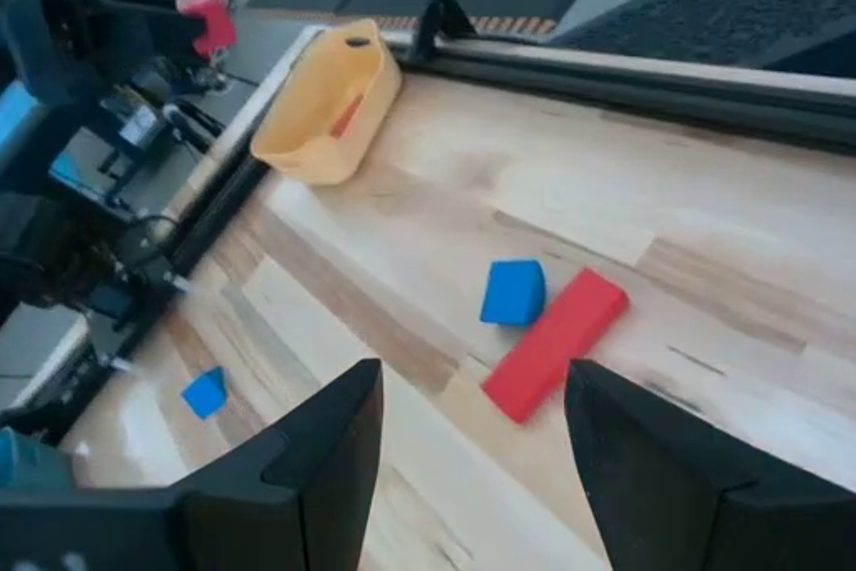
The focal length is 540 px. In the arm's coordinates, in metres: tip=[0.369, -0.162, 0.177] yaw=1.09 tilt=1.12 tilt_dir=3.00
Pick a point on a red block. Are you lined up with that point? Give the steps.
Red block: pixel (578, 316)
Where the gripper would land if lowered straight down: (693, 550)
Error right in the picture ~ -0.021 m
Error up in the picture ~ 0.115 m
Picture right, in the arm's axes = (cos(yaw), sin(yaw)) = (cos(1.09), sin(1.09)) = (0.462, 0.887)
Picture up, in the arm's axes = (-sin(yaw), cos(yaw)) = (-0.887, 0.462)
Move = error right * picture right + error up * picture up = -0.021 * (0.462, 0.887) + 0.115 * (-0.887, 0.462) = (-0.112, 0.035) m
Goal = tip + move = (0.369, -0.162) + (-0.112, 0.035) = (0.257, -0.127) m
Length of the move = sqrt((-0.112)**2 + 0.035**2) = 0.117 m
Lined up (within 0.02 m)? 0.117 >= 0.02, so no
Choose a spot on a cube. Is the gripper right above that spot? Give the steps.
Cube: pixel (515, 289)
Where the gripper would land if lowered straight down: (693, 550)
Error right in the picture ~ -0.051 m
Error up in the picture ~ 0.141 m
Picture right, in the arm's axes = (cos(yaw), sin(yaw)) = (cos(1.09), sin(1.09)) = (0.462, 0.887)
Picture up, in the arm's axes = (-sin(yaw), cos(yaw)) = (-0.887, 0.462)
Move = error right * picture right + error up * picture up = -0.051 * (0.462, 0.887) + 0.141 * (-0.887, 0.462) = (-0.149, 0.020) m
Goal = tip + move = (0.369, -0.162) + (-0.149, 0.020) = (0.220, -0.142) m
Length of the move = sqrt((-0.149)**2 + 0.020**2) = 0.150 m
Lined up (within 0.02 m)? 0.150 >= 0.02, so no
